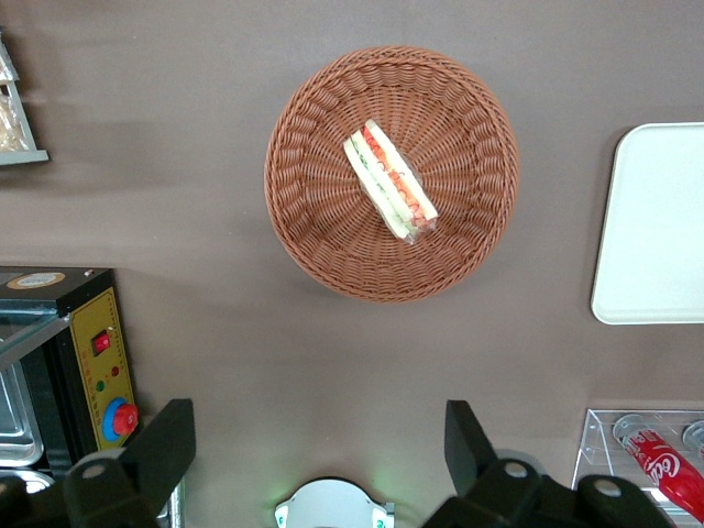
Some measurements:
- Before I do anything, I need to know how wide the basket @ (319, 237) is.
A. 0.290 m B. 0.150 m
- A. 0.290 m
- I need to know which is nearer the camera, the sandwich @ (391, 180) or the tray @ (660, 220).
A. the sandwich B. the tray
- A. the sandwich
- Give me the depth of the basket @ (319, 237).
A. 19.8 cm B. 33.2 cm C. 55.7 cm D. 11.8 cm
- C. 55.7 cm
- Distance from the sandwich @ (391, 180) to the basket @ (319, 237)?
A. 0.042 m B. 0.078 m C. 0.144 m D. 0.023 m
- C. 0.144 m
